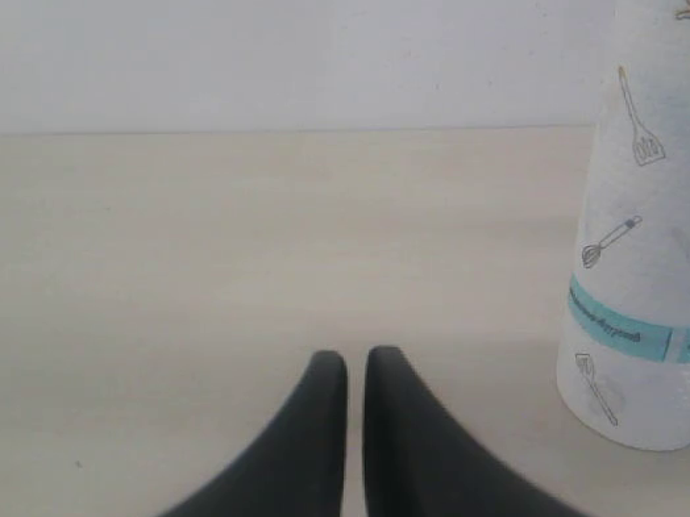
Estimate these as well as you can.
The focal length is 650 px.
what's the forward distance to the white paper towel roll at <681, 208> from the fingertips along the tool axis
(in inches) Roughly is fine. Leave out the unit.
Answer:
6
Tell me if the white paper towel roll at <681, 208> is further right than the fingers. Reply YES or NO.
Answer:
YES
